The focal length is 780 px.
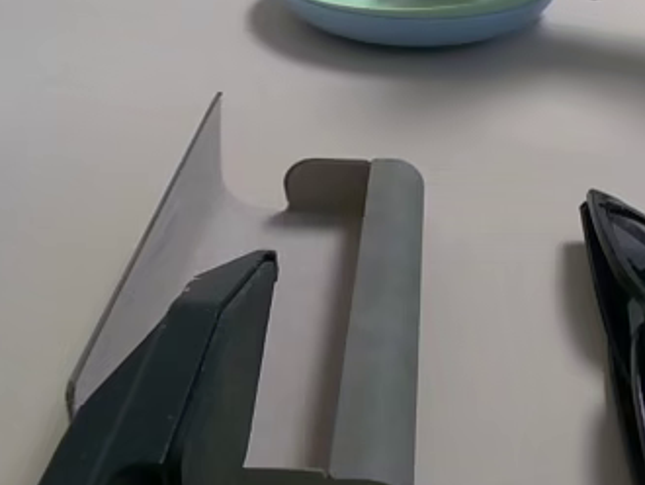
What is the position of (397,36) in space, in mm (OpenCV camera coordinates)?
(44, -119, 444)

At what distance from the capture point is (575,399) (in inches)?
9.70

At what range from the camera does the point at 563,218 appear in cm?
32.4

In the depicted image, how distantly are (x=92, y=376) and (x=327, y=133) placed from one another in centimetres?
21.5

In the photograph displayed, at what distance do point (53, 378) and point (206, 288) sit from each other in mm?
181

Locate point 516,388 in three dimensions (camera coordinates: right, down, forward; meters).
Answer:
(0.066, 0.050, 0.253)

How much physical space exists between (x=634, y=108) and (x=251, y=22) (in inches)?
9.71

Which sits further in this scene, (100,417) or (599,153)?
(599,153)

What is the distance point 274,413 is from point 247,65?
0.259 m

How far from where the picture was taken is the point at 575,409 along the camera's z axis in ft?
0.799

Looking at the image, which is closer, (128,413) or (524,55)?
(128,413)

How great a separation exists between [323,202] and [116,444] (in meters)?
0.251

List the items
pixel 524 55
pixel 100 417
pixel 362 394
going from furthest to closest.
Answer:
pixel 524 55
pixel 362 394
pixel 100 417

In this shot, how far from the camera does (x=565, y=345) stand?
0.874 ft

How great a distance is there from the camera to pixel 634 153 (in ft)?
1.184

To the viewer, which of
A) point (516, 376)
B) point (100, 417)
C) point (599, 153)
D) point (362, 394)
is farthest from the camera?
point (599, 153)

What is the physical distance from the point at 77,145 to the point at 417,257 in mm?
196

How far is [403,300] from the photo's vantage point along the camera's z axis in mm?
256

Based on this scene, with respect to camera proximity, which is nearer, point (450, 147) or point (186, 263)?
point (186, 263)

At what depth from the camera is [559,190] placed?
34.0 centimetres

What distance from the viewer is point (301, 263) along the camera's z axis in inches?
12.15

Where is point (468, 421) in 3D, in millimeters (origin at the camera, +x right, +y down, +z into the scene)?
(47, 58, 244)

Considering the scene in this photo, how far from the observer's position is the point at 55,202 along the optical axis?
1.165 ft
